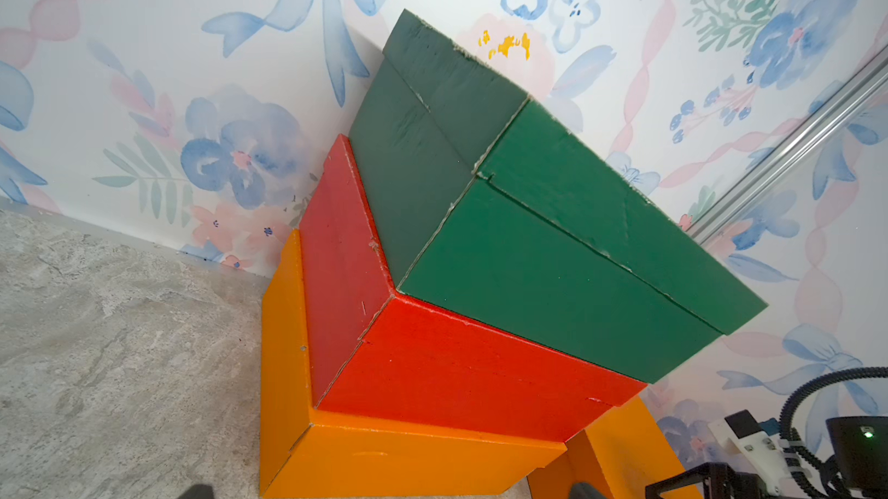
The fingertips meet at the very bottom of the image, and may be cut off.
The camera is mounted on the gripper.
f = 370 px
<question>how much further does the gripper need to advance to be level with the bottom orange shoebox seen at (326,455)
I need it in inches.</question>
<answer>5.9 in</answer>
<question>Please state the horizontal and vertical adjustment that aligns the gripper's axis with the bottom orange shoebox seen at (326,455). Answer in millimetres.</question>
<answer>56 mm left, 163 mm down</answer>
